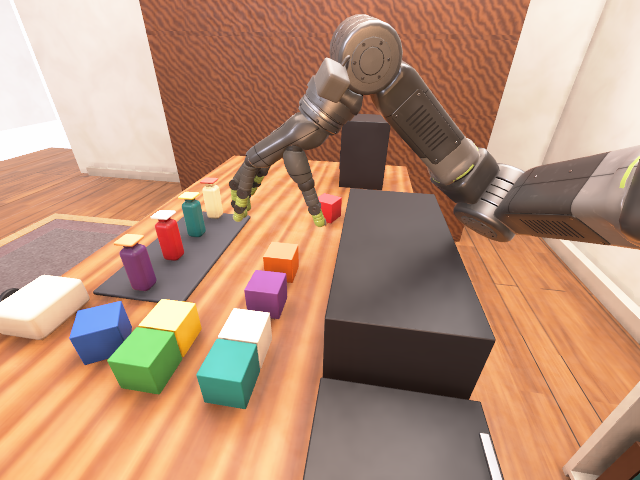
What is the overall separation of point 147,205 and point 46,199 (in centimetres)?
95.9

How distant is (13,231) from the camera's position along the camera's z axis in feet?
7.497

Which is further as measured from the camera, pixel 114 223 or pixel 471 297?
pixel 114 223

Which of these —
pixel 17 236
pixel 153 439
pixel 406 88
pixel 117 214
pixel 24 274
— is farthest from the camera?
pixel 117 214

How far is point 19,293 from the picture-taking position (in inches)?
19.66

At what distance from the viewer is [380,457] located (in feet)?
1.004

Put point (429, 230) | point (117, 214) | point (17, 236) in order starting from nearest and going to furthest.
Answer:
point (429, 230)
point (17, 236)
point (117, 214)

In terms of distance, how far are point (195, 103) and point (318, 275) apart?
75.48 inches

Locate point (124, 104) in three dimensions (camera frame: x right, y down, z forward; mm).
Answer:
(-1870, -1296, 2938)

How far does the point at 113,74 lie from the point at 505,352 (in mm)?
3691

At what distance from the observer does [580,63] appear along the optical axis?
225.0 centimetres

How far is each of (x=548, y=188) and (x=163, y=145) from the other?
11.233 ft

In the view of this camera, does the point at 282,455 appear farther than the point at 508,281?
No

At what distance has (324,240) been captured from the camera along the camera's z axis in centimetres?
76.1

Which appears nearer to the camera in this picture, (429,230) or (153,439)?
(153,439)

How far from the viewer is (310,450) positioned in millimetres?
310

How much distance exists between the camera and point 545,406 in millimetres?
1204

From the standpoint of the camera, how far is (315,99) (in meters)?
0.344

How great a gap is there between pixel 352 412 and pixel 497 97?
2.011 meters

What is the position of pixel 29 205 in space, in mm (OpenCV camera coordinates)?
(-2526, -300, 2671)

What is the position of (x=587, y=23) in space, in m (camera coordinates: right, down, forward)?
(1.858, -1.503, 2.133)

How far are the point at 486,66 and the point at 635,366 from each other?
1.637 meters

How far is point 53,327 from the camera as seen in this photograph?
49.4 centimetres
